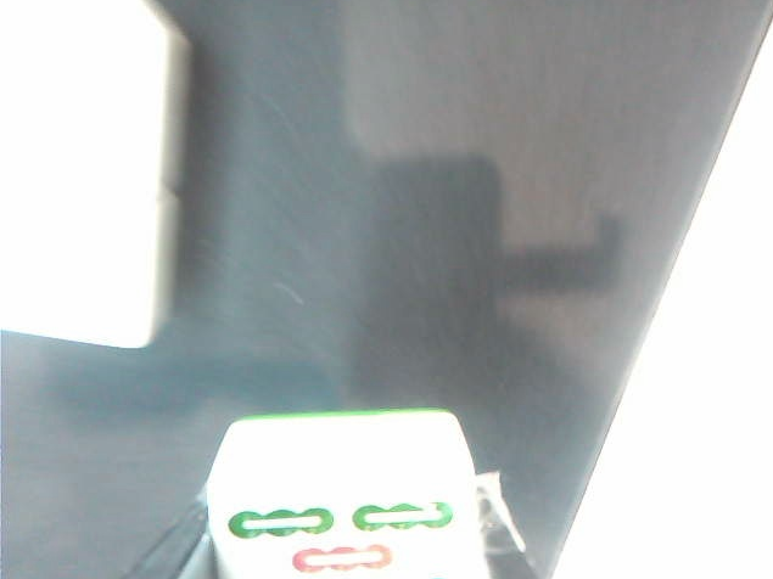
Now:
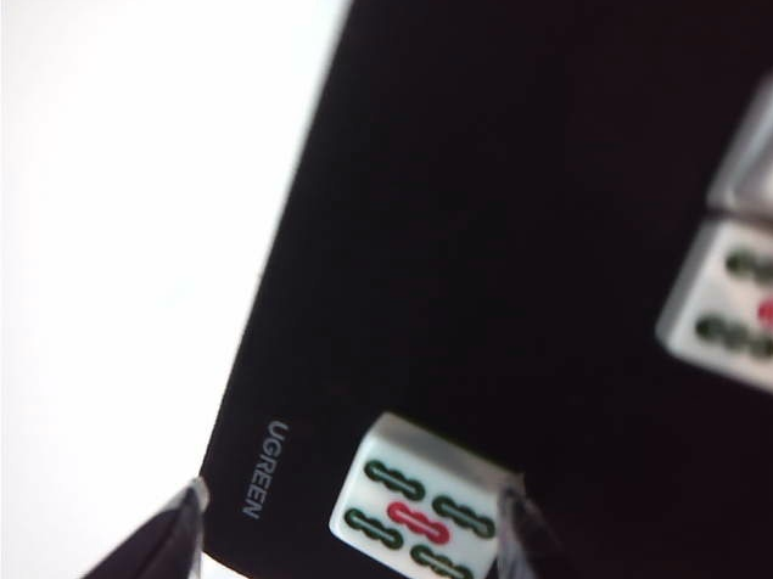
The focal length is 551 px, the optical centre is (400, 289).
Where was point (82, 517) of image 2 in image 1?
out of view
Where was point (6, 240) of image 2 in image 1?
out of view
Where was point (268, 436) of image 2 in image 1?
out of view
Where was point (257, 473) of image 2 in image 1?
out of view
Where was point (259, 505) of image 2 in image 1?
out of view
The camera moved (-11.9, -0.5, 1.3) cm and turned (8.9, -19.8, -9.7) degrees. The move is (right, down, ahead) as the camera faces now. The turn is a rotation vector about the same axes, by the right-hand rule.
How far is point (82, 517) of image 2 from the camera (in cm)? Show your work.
Match in image 1: out of view, so can't triangulate
Depth ≈ 21.1 cm
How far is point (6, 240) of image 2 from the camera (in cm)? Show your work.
Match in image 1: out of view, so can't triangulate
Depth ≈ 20.6 cm
